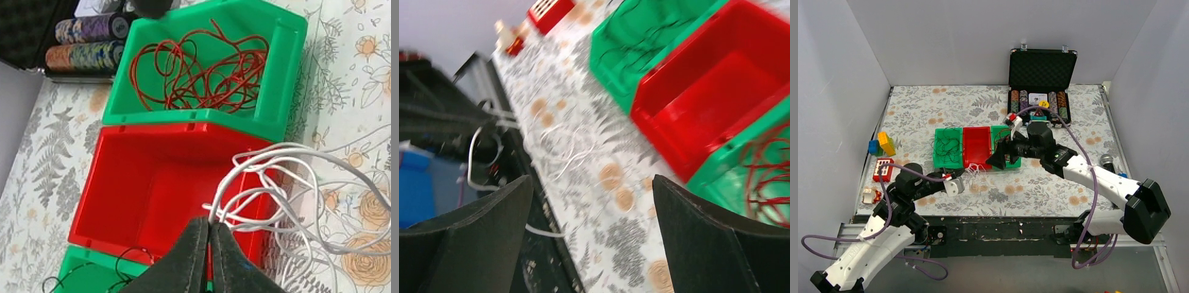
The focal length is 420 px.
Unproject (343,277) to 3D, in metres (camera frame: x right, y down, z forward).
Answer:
(0.112, 0.099, 0.303)

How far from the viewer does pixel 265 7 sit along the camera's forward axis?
369mm

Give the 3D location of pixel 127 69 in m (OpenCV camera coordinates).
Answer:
(-0.069, -0.079, 0.441)

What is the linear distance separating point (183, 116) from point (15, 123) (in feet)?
1.475

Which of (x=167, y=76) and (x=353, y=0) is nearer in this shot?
(x=353, y=0)

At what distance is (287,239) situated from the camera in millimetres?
343

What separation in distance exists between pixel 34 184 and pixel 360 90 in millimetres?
484

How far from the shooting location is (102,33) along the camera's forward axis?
57.4 cm

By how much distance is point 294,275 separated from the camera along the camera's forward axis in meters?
0.328

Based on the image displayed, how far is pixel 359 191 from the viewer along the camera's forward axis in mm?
319

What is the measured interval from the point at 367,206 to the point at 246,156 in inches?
4.18

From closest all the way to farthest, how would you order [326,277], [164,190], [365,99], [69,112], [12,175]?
[326,277] → [365,99] → [164,190] → [69,112] → [12,175]

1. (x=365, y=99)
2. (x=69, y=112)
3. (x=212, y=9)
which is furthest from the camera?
(x=69, y=112)

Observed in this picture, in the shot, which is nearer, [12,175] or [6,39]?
[6,39]

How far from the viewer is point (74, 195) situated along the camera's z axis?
0.556 meters

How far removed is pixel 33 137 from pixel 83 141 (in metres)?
0.141

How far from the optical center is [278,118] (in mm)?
351

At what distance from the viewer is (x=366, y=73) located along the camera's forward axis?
1.158 feet

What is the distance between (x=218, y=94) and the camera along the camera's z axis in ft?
1.455

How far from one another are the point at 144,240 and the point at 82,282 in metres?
0.078

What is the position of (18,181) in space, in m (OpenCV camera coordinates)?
(-0.278, 0.057, 0.664)

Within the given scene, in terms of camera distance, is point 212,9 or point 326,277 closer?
point 326,277

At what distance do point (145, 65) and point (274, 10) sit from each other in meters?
0.150
